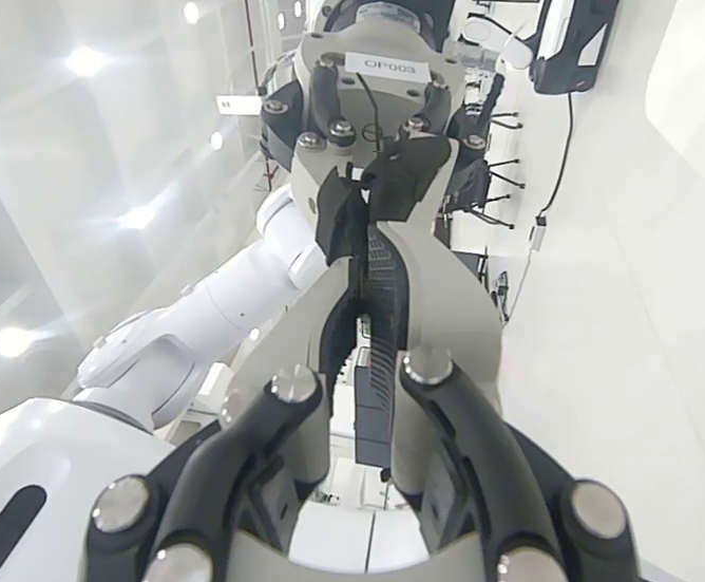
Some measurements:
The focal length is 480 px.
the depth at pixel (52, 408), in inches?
Close to 18.2 inches.
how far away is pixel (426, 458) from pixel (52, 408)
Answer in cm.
Looks like 48.1 centimetres.
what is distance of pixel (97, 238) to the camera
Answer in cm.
It's about 497.4 centimetres away.
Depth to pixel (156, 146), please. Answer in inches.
That's 216.2 inches.
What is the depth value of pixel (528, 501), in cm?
Close to 7.0 centimetres.
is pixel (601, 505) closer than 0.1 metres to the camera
Yes
